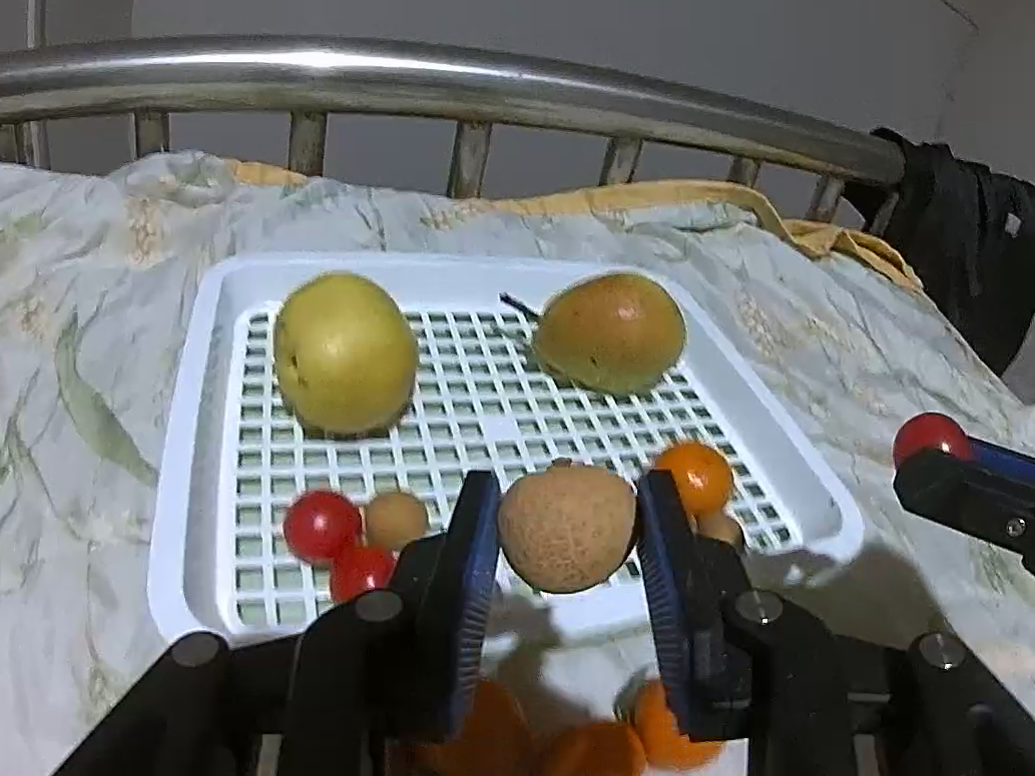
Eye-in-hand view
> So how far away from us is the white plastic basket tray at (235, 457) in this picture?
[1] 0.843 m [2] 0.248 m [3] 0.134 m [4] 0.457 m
2
